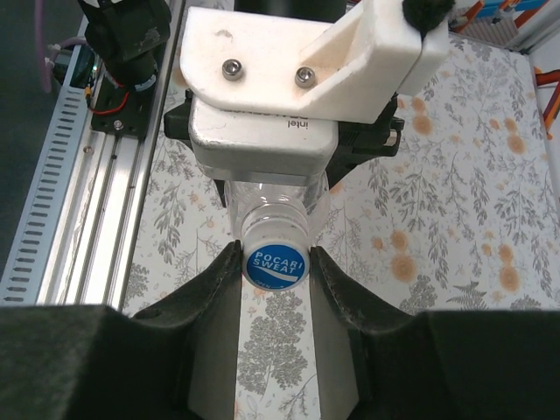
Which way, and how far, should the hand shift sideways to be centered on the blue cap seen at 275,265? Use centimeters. 0.1 cm to the left
